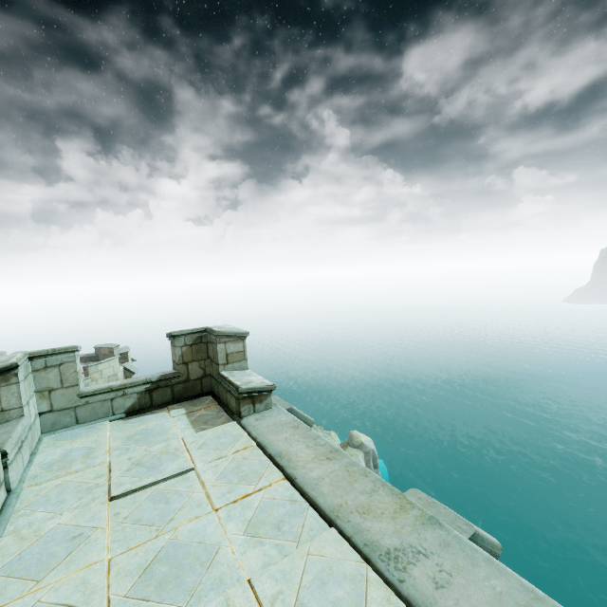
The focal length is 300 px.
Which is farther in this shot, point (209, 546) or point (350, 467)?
point (350, 467)

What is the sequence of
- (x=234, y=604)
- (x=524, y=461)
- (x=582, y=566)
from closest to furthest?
(x=234, y=604) → (x=582, y=566) → (x=524, y=461)

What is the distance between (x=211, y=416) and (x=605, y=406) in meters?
80.1

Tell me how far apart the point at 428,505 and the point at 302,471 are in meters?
1.36

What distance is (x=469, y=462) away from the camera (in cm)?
4334

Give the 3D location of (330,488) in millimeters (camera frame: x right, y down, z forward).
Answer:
(288, 1977, 3236)

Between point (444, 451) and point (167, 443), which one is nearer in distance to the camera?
point (167, 443)

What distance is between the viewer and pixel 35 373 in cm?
477

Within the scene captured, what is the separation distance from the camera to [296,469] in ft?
11.8

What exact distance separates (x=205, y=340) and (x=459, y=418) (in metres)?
71.4

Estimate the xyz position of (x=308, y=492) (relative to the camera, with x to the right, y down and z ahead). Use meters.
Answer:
(0.06, 2.00, 3.20)

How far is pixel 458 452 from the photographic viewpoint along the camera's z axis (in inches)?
1799

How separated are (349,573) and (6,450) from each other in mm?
3896

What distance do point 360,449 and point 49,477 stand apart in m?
33.2

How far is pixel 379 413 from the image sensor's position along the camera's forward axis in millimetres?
61781

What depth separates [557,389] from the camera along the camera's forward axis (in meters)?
72.8

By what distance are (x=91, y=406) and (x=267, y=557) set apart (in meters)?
4.24

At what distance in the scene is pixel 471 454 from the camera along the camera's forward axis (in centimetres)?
4484

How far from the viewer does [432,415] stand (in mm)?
68375

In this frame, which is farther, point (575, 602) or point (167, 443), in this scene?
point (575, 602)

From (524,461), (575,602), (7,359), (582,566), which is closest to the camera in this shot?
(7,359)

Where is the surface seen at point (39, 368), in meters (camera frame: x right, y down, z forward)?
(-4.17, 1.03, 4.79)

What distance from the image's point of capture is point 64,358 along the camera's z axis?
4961 mm
